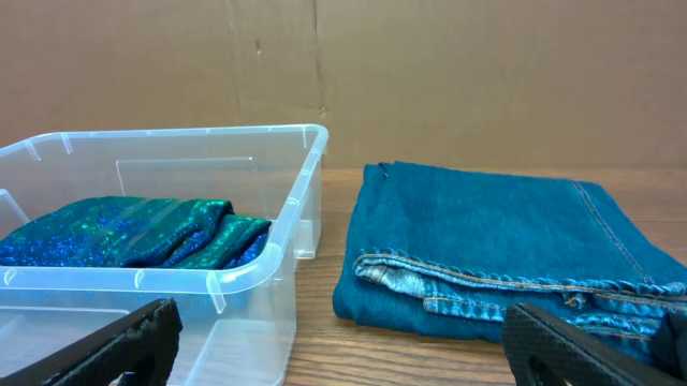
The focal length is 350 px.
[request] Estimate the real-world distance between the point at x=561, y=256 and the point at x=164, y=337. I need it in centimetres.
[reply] Going straight from the point at x=561, y=256 to the point at x=164, y=337 covers 33.9 centimetres.
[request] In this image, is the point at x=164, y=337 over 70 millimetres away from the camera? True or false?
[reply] True.
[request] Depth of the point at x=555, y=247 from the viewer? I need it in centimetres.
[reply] The point at x=555, y=247 has a depth from the camera of 33.0 centimetres.
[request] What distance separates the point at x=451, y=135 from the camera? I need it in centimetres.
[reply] The depth of the point at x=451, y=135 is 59.8 centimetres.
